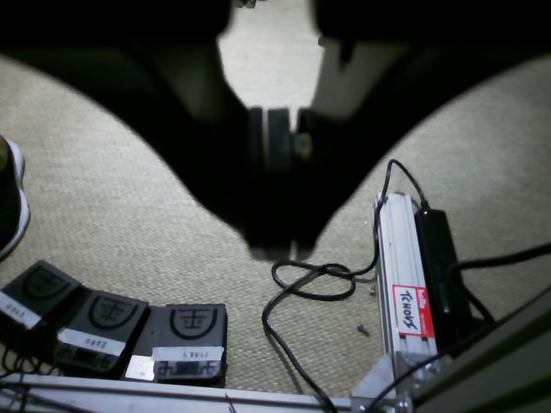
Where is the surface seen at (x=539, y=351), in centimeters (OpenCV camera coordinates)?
(14.2, 7.8, 20.2)

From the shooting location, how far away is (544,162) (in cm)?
80.9

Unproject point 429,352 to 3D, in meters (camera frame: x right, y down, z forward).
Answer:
(0.201, 0.191, 0.485)

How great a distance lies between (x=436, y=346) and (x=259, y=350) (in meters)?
0.249

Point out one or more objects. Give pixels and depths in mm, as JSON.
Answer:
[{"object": "silver aluminium bar", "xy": [403, 281], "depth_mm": 553}]

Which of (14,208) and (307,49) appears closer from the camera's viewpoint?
(14,208)

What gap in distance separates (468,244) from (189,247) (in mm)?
510

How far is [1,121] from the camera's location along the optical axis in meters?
0.843

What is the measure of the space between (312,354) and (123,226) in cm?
40.9

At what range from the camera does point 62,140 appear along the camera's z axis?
811mm

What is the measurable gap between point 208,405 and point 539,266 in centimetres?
59.8

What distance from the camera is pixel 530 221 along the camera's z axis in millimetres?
711

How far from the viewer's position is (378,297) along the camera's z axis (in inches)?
24.10

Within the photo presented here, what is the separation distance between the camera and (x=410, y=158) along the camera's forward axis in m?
0.813

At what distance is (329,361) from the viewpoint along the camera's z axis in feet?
1.800

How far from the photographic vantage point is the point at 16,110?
0.869m

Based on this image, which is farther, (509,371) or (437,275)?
(437,275)

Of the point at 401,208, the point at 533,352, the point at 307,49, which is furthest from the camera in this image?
the point at 307,49
